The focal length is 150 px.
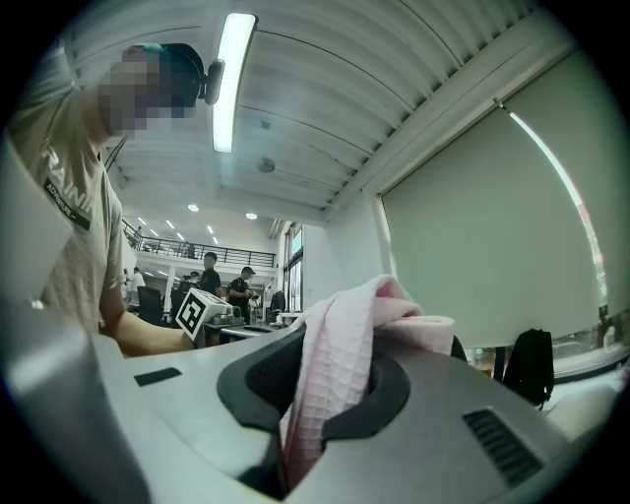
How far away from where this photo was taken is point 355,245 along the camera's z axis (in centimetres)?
192.7

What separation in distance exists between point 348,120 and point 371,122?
0.804ft

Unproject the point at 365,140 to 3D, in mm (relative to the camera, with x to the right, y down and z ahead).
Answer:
(559, -1295, 1422)

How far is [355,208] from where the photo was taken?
2005mm

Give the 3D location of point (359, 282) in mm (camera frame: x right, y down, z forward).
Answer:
(527, 355, 1771)

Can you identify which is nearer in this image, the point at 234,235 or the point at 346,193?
the point at 346,193

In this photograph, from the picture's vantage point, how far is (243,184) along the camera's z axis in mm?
2040

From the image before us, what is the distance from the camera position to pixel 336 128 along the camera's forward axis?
1.306 m

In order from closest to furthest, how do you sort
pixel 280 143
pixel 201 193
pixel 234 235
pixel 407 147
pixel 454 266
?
pixel 454 266
pixel 407 147
pixel 280 143
pixel 201 193
pixel 234 235

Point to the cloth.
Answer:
(346, 336)

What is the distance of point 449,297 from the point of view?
0.989 meters

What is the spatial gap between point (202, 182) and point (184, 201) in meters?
0.427

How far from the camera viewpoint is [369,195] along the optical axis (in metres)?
1.802

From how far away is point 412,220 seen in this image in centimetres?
140.0

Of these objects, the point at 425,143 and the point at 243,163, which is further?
the point at 243,163

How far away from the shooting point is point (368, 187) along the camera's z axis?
182.4cm

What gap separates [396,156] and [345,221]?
113.8 cm

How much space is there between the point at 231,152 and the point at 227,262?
387.9 centimetres
